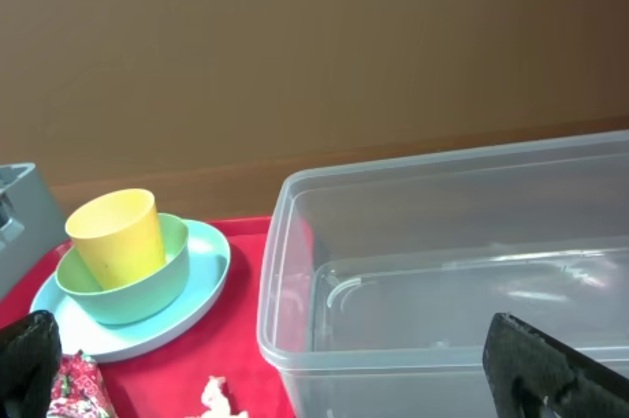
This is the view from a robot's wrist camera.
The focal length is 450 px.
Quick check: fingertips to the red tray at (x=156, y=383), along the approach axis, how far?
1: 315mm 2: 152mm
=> 2
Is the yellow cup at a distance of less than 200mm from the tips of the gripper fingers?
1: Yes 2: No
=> 2
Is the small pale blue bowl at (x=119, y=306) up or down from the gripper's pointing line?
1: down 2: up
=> 1
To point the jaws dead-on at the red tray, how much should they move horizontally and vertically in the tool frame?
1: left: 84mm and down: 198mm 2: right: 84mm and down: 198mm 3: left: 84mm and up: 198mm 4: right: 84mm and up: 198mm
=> 1
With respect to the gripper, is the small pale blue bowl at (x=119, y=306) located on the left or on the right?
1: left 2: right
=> 1
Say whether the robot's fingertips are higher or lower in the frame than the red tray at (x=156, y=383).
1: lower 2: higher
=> 2
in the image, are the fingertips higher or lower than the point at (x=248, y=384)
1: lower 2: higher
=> 2
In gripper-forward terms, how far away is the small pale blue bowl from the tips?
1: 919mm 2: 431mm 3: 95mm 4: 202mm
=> 4
